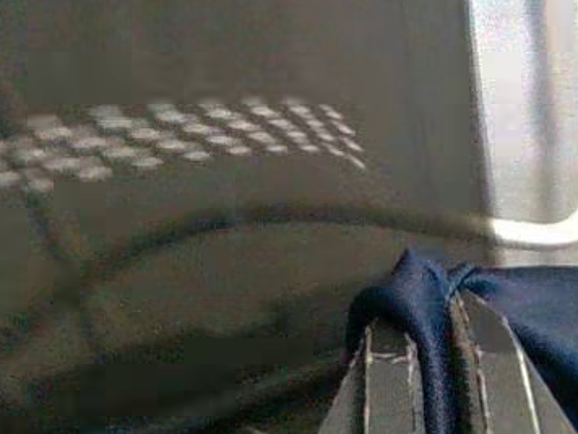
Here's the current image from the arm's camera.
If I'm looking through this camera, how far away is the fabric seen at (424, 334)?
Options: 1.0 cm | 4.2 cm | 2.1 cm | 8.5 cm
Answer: 8.5 cm
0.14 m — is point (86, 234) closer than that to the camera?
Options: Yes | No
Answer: No
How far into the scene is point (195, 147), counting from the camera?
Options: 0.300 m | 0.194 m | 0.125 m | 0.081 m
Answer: 0.300 m
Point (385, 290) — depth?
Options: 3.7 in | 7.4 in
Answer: 3.7 in
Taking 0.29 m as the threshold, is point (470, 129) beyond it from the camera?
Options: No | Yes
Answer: Yes
